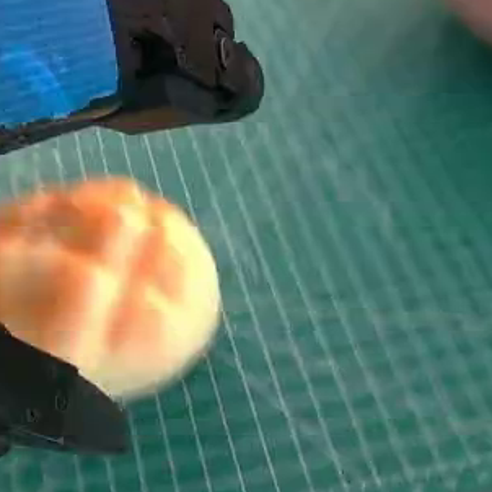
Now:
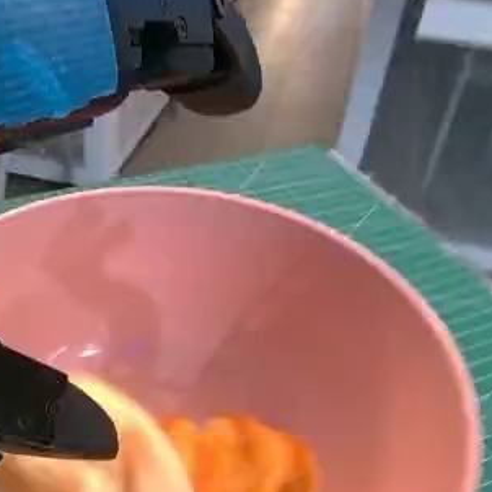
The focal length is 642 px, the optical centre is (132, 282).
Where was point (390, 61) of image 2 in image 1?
out of view
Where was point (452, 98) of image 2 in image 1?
out of view
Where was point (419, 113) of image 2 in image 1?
out of view
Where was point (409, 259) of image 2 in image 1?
out of view
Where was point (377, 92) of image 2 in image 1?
out of view
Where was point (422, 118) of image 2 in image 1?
out of view
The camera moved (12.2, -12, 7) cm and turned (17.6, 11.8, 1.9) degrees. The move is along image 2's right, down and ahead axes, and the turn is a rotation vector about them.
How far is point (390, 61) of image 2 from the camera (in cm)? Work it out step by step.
In image 1: out of view, so can't triangulate
Depth by eye ≈ 97.1 cm
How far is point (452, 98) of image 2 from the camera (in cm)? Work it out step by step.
In image 1: out of view, so can't triangulate
Depth by eye ≈ 97.8 cm
